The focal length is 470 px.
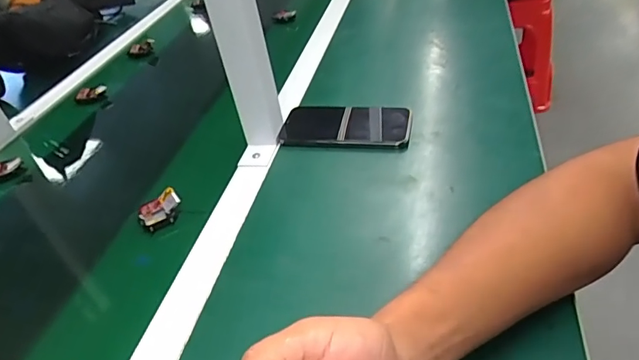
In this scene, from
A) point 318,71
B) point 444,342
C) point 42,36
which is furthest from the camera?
point 42,36

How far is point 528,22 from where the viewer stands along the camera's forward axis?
1.43 m

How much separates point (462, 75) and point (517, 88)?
0.228 ft

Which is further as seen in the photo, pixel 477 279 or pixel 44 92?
pixel 44 92

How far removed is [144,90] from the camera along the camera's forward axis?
0.93 meters

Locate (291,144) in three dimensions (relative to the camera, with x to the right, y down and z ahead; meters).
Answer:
(-0.035, -0.043, 0.566)

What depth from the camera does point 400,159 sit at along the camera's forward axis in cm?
51.9

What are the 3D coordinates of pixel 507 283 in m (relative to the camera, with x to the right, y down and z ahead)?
(0.124, 0.068, 0.308)

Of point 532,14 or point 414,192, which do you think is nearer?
point 414,192

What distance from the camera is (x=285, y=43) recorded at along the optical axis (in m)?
0.91

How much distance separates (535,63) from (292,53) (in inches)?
38.66

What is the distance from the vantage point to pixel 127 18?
42.51 inches

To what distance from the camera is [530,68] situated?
1516 millimetres

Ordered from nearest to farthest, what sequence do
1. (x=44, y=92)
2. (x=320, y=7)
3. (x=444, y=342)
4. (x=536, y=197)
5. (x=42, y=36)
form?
(x=444, y=342) < (x=536, y=197) < (x=42, y=36) < (x=44, y=92) < (x=320, y=7)

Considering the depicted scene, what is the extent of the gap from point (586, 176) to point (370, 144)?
9.54 inches

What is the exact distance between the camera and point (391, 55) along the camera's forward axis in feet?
2.54

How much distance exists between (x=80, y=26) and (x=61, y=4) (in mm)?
46

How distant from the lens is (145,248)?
49.3cm

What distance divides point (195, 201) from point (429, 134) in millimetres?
326

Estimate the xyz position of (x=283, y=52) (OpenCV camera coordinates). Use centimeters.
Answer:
(-7.2, -25.4, 92.8)

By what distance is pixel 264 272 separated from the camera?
0.42 meters

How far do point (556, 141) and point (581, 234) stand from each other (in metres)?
1.48

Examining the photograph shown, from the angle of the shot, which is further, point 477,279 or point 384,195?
point 384,195
